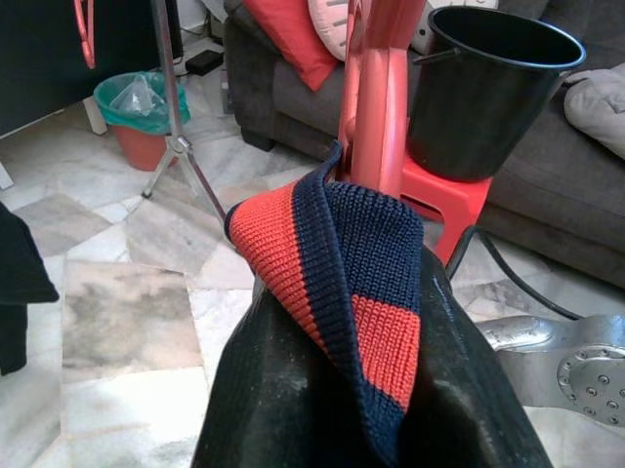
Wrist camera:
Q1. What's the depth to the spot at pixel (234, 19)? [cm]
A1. About 119.6 cm.

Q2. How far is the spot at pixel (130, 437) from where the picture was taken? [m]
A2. The depth is 0.822 m.

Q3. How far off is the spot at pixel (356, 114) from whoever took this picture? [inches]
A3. The camera is 2.9 in from the spot at pixel (356, 114).

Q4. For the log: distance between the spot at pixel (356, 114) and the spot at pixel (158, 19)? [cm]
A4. About 96.8 cm apart.

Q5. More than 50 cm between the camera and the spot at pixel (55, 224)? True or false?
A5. True.

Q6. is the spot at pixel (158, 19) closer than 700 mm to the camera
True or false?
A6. False.

